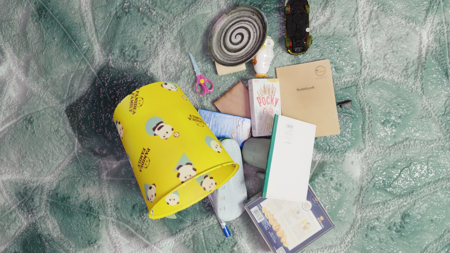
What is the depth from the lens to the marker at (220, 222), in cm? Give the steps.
Edges: (208, 194), (228, 236)
Real size parallel to the image plane ≈ 13.5 cm
Apparent size = √((228 − 208)² + (236 − 194)²) = 47 px
Focal length ≈ 320 px
Depth = focal length × real size ÷ apparent size = 320 × 13.5 ÷ 47 = 91.9 cm
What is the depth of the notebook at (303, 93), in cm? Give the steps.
Edges: (304, 62), (315, 136)
Real size parallel to the image plane ≈ 20.7 cm
Apparent size = √((315 − 304)² + (136 − 62)²) = 75 px
Depth = focal length × real size ÷ apparent size = 320 × 20.7 ÷ 75 = 88.3 cm
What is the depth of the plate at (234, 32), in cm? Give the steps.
Edges: (238, 6), (237, 65)
Real size parallel to the image plane ≈ 16.0 cm
Apparent size = √((238 − 237)² + (65 − 6)²) = 59 px
Depth = focal length × real size ÷ apparent size = 320 × 16.0 ÷ 59 = 86.8 cm
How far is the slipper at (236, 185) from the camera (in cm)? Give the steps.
Edges: (222, 138), (233, 219)
Real size parallel to the image plane ≈ 22.6 cm
Apparent size = √((233 − 222)² + (219 − 138)²) = 82 px
Depth = focal length × real size ÷ apparent size = 320 × 22.6 ÷ 82 = 88.2 cm
